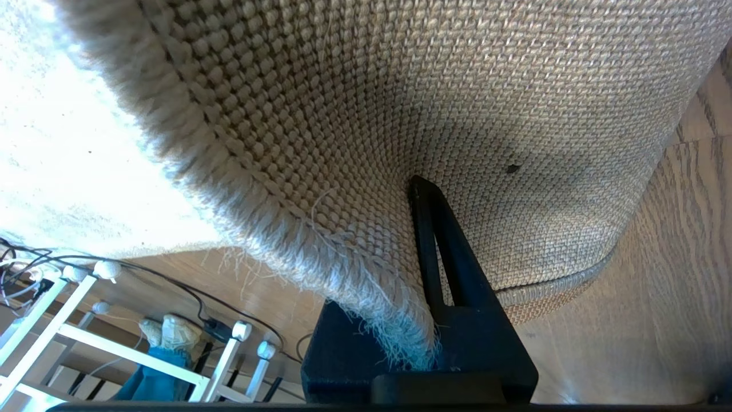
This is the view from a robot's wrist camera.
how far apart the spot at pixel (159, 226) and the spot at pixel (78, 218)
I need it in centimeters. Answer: 21.3
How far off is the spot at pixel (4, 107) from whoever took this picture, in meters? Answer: 0.434
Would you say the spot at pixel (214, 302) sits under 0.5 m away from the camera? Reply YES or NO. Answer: NO.
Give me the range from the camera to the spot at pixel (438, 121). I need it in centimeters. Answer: 12.7
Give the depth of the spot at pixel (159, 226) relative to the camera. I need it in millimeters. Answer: 619
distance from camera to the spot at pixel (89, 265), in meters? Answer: 0.967
